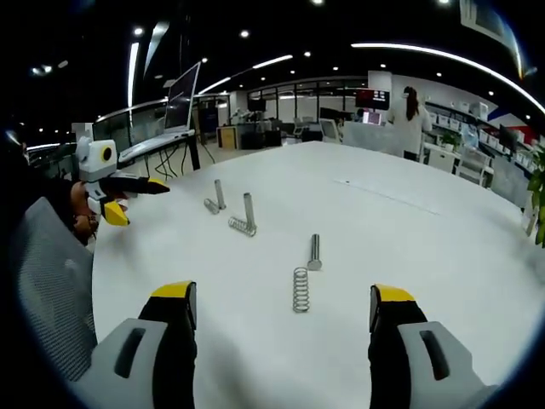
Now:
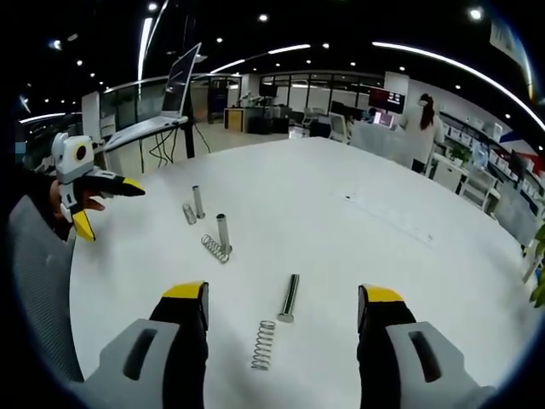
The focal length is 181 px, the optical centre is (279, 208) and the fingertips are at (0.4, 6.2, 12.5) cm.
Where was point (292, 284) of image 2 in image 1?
[315, 240]
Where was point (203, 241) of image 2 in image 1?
[230, 223]
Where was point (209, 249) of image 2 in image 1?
[237, 228]
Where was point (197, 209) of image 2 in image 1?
[219, 201]
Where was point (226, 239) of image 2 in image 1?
[252, 215]
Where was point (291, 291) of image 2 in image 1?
[315, 246]
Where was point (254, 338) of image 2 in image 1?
[291, 287]
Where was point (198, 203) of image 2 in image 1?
[220, 195]
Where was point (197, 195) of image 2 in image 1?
[219, 188]
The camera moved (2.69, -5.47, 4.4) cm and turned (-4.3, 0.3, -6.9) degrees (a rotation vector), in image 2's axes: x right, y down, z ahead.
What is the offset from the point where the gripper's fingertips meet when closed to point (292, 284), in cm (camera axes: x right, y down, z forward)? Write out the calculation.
In image 1: (315, 240)
Lens distortion: too large to triangulate
Estimated depth ≈ 19.4 cm
Right of the camera ≈ 1.5 cm
Down from the camera ≈ 8.8 cm
From the fingertips = (right, down, depth) - fingertips = (1.5, 8.8, 19.4) - (0.4, 6.2, 12.5) = (1.1, 2.6, 6.9) cm
Between the fingers? no
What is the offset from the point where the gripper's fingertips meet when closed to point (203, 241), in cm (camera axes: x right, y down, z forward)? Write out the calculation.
In image 1: (230, 223)
Lens distortion: small
With the camera's turn undone = (230, 223) rotated by (4.3, -0.3, 6.9) degrees = (228, 203)
Parallax in y = 203 - 241 = -38 px
Pixels from centre = 203 - 208 = -5 px
Depth = (focal length * move down - pixels from centre * move ahead) / parallax = (181 * (-5.47) - (-5) * 4.4) / (-38) = (-990.07 - (-22)) / (-38) = -968.07 / (-38) = 25.5 cm
Right of the camera ≈ -11.5 cm
Down from the camera ≈ 5.1 cm
From the fingertips = (right, down, depth) - fingertips = (-11.5, 5.1, 25.5) - (0.4, 6.2, 12.5) = (-11.9, -1.1, 13.0) cm
Between the fingers? no
